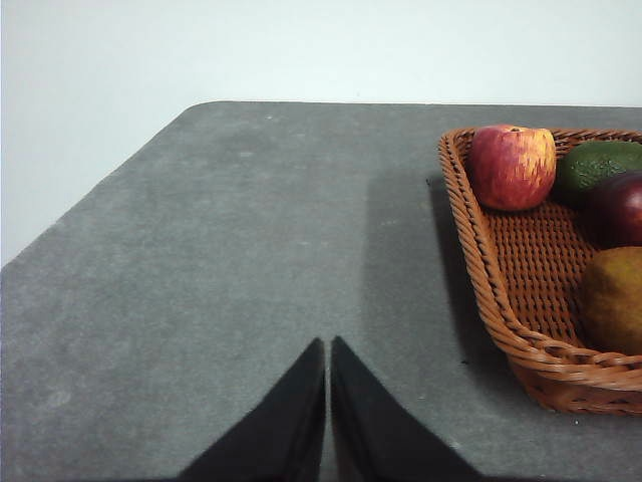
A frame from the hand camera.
The distance separating the dark red fruit seen at 622,206 and the wicker basket seen at 503,300 is roughly 6.5 inches.
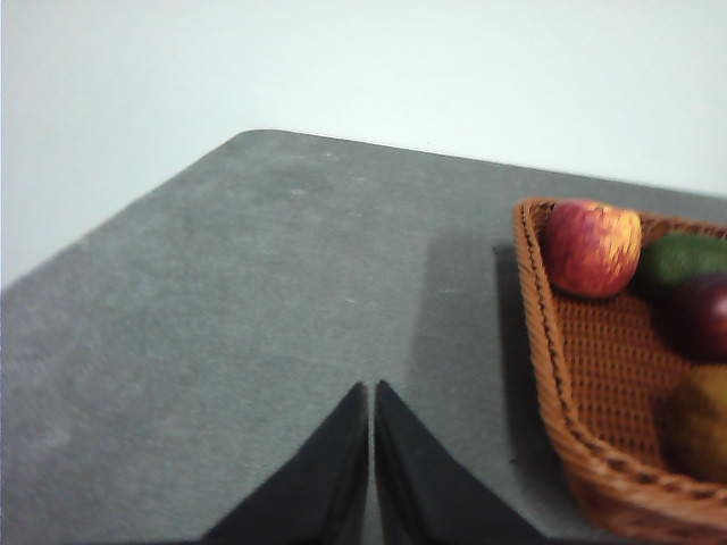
The distance separating the spot at pixel 429,377 and the spot at pixel 613,435 is roughly 4.1 inches.
